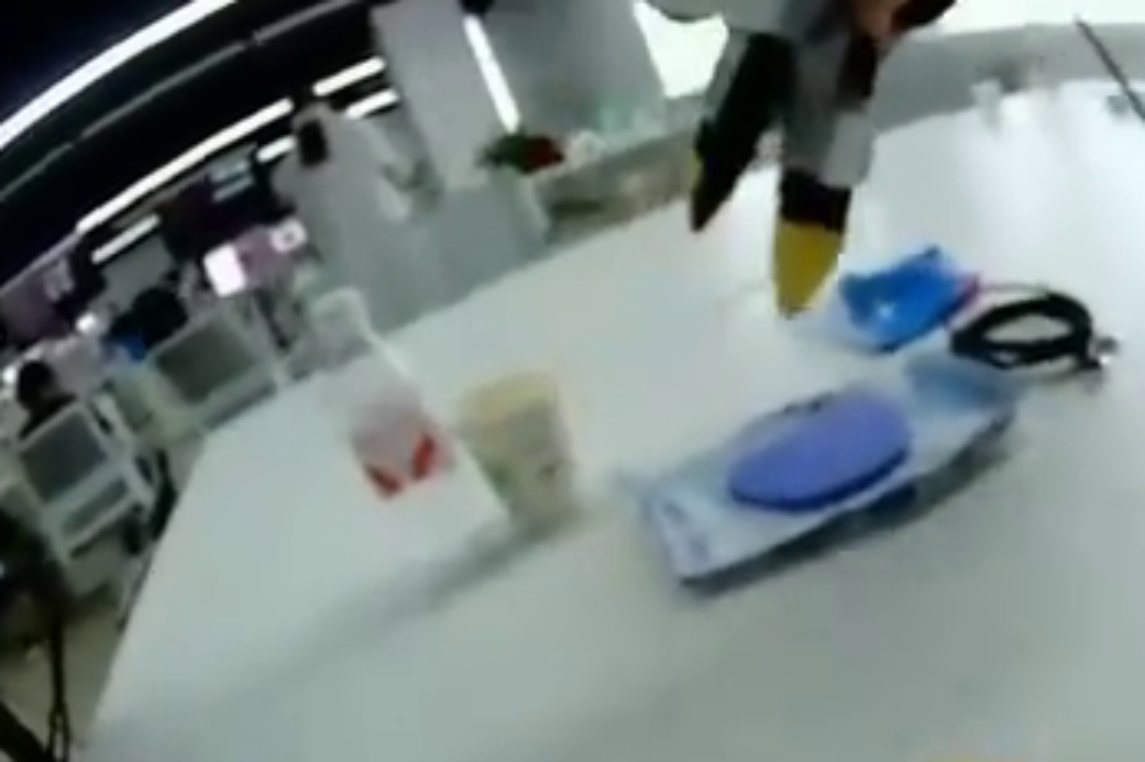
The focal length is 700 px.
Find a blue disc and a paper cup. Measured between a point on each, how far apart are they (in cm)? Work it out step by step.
Blue disc: pixel (826, 450), depth ≈ 36.2 cm
Paper cup: pixel (509, 423), depth ≈ 38.8 cm
Offset across the image ≈ 17.2 cm
Depth offset = 38.8 − 36.2 = 2.6 cm
Straight-line distance = √(offset across the image² + depth offset²) = √(17.2² + 2.6²) = 17.4 cm
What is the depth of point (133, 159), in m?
4.335
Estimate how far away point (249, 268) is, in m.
3.043
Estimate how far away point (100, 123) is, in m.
3.662
